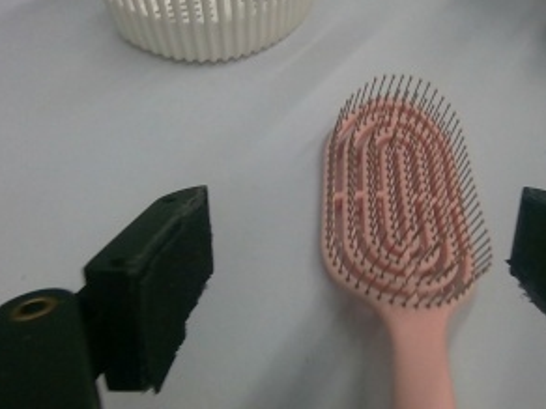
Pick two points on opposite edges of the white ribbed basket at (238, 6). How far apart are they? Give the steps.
Actual size ≈ 12.3 cm
Opposite edges: (109, 11), (307, 11)
Apparent size = 307 − 109 = 198 px
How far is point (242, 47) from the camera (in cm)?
25.1
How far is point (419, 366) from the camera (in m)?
0.142
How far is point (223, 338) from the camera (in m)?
0.165
